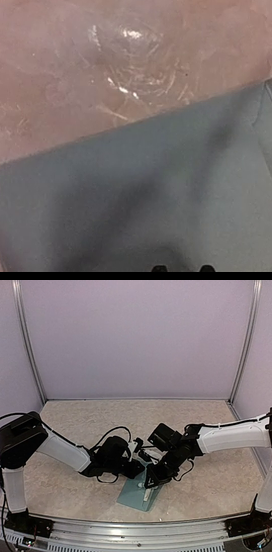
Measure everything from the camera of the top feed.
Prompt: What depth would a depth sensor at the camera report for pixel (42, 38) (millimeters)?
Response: 114 millimetres

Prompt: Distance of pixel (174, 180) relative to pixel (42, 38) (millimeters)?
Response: 63 millimetres

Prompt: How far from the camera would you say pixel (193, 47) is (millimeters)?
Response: 130 millimetres

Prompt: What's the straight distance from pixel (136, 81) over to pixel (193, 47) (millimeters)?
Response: 28 millimetres

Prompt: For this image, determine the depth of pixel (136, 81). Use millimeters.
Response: 119 millimetres

